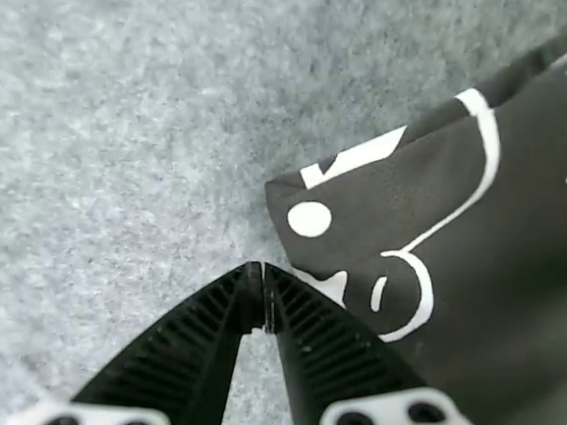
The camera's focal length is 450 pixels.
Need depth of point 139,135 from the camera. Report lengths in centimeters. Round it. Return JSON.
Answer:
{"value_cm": 12}
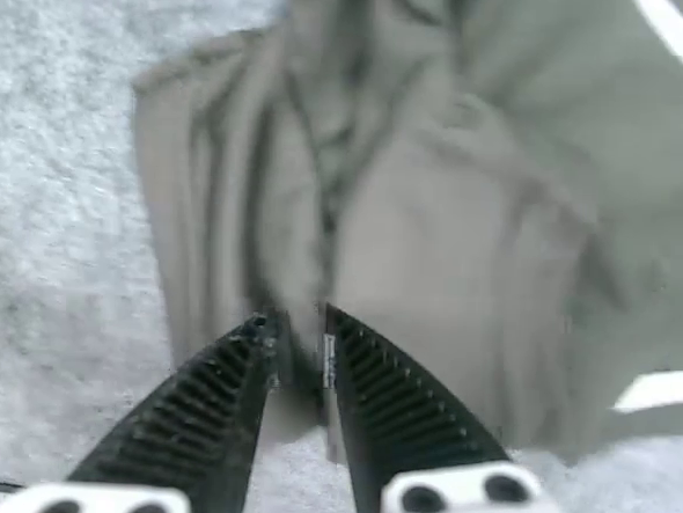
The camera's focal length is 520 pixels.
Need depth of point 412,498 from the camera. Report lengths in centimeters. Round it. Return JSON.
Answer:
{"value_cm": 8}
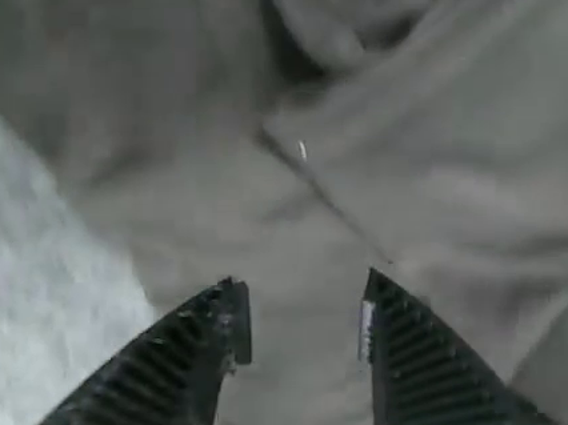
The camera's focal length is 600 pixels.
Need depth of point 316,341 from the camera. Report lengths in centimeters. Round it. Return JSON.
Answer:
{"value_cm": 19}
